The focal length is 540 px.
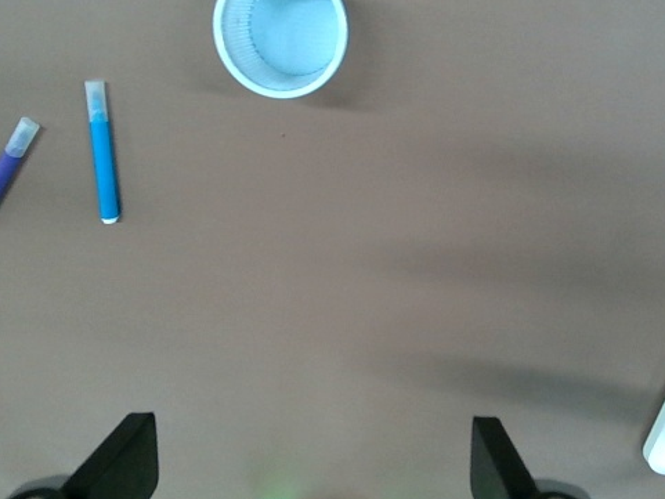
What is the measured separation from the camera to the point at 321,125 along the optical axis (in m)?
0.48

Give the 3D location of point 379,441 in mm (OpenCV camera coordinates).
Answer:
(55, 224, 627)

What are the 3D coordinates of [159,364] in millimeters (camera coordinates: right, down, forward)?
(-189, 126, 598)

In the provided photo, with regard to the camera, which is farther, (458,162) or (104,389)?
(104,389)

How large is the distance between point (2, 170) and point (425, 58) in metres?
0.40

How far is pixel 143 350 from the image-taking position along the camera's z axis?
23.30 inches

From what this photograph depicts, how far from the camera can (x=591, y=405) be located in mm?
591

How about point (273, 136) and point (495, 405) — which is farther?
point (495, 405)

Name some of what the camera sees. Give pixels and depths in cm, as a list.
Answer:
- blue cup [281,28]: 44.4 cm

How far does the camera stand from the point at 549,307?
54.2 centimetres

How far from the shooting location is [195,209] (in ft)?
1.71

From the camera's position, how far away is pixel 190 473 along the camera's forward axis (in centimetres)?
66.3

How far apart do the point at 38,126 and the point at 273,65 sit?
0.23 m

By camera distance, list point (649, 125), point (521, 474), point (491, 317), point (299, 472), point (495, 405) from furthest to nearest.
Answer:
1. point (299, 472)
2. point (495, 405)
3. point (491, 317)
4. point (649, 125)
5. point (521, 474)

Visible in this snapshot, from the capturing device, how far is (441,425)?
0.61 meters

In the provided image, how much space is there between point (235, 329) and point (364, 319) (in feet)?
0.45

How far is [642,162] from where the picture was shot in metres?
0.47

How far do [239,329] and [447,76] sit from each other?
32.8 centimetres
